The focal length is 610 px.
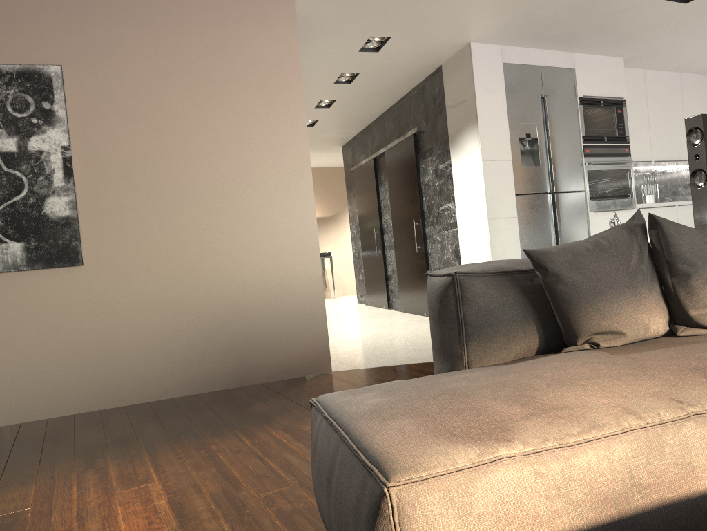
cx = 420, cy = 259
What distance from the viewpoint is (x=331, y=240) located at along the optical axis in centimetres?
1168

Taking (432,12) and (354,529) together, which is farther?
(432,12)

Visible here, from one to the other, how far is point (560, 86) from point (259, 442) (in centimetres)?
446

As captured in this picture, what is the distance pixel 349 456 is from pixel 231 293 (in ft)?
9.26

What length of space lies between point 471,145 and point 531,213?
82 centimetres

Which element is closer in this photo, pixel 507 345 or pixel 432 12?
pixel 507 345

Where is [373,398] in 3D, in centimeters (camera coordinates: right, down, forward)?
(-11, 34, 149)

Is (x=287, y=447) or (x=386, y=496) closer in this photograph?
(x=386, y=496)

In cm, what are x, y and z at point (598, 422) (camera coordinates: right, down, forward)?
(34, 32, 117)

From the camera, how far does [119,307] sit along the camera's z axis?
143 inches

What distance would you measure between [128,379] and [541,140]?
393cm

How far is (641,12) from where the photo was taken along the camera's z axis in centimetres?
494

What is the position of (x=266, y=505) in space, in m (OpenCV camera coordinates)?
(-0.49, 0.78, 1.92)

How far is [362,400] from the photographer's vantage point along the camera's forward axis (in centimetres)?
149

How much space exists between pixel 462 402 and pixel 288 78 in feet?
10.5

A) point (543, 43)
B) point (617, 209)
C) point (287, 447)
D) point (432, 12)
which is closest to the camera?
point (287, 447)

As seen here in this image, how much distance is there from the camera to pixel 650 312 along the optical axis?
1800mm

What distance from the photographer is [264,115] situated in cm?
394

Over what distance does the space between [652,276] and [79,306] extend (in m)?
3.20

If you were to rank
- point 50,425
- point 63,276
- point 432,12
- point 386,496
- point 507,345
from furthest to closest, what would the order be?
1. point 432,12
2. point 63,276
3. point 50,425
4. point 507,345
5. point 386,496

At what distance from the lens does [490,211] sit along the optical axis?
17.4 ft

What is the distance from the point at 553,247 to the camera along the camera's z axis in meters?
1.83

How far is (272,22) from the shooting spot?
13.0 feet
